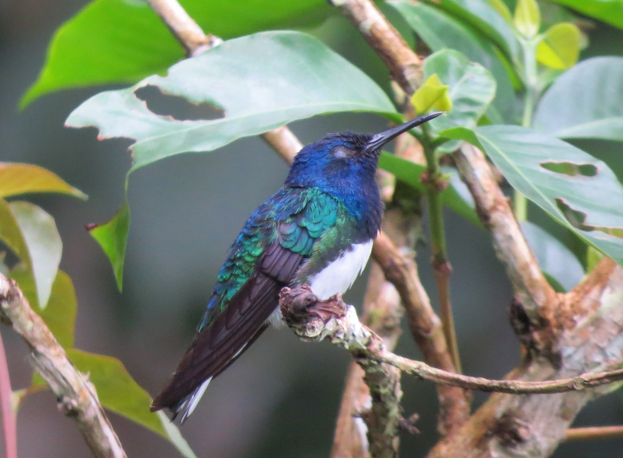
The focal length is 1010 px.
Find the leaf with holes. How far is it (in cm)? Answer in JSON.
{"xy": [233, 100], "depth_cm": 23.9}
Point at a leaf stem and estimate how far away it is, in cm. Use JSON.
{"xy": [438, 243], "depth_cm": 26.0}
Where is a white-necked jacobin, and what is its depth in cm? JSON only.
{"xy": [288, 254], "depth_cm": 26.7}
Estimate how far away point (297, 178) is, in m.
0.304
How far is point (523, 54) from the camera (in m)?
0.306
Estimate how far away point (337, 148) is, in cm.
31.0
